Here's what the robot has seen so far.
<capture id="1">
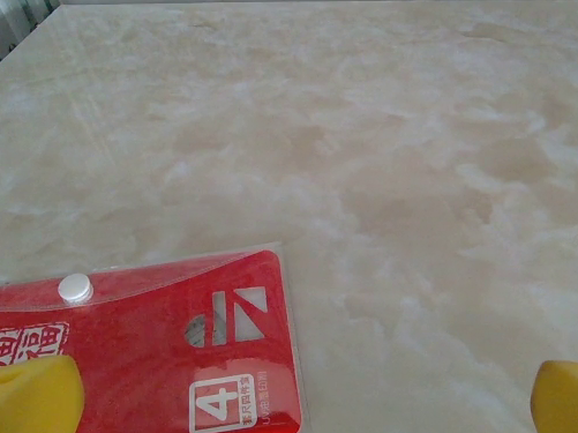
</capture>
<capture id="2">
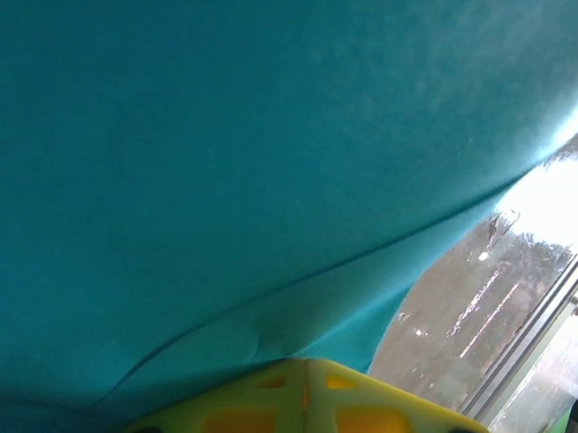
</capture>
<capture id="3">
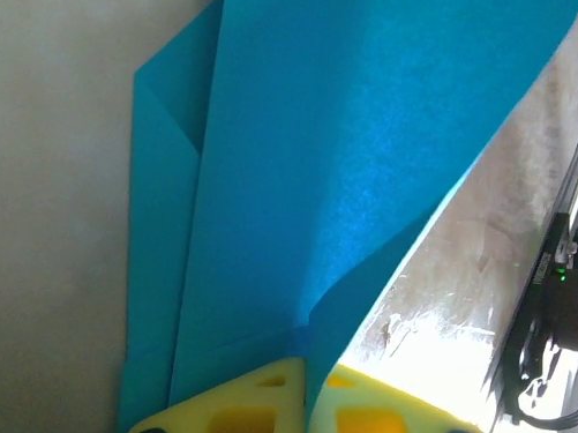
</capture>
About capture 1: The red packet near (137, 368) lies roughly 3.7 in from the fingertips.
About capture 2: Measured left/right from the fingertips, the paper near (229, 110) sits 0.4 in left.
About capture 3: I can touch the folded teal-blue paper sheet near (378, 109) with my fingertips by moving 0.5 in right, 2.2 in up and 0.2 in forward.
